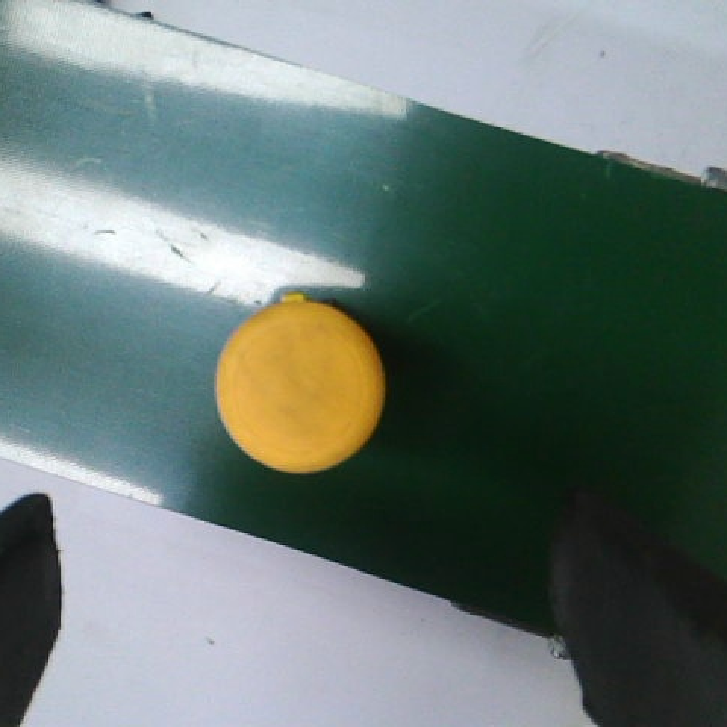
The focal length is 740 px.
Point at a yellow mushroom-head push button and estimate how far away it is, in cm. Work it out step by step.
Pixel: (300, 386)
Edge pixels: (240, 327), (361, 448)
Apparent size = √((361 − 240)² + (448 − 327)²) = 171 px
Real size ≈ 4.0 cm
Distance from the camera = focal length × real size ÷ apparent size = 740 × 4.0 ÷ 171 = 17.3 cm
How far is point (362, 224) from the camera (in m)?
0.234
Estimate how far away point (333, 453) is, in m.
0.174
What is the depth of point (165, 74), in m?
0.234
